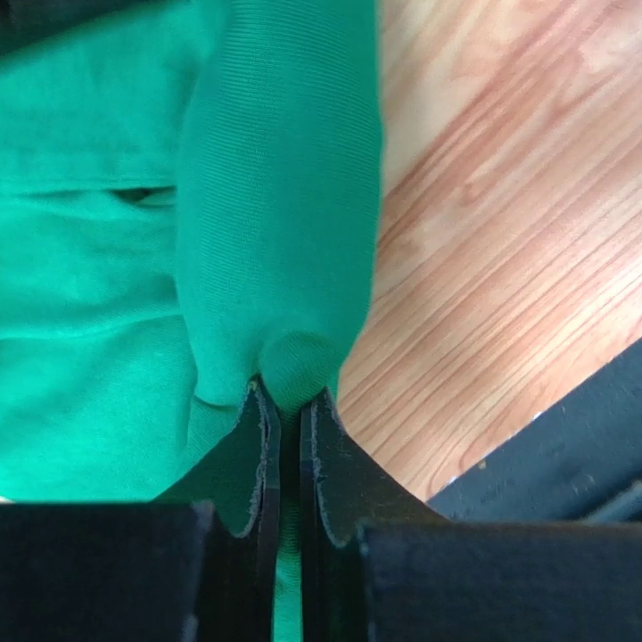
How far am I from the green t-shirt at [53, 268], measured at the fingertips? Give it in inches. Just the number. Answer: 3.5
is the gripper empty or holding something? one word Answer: holding
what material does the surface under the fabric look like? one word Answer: wood
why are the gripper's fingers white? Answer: They aren't white, the gripper's fingers are black.
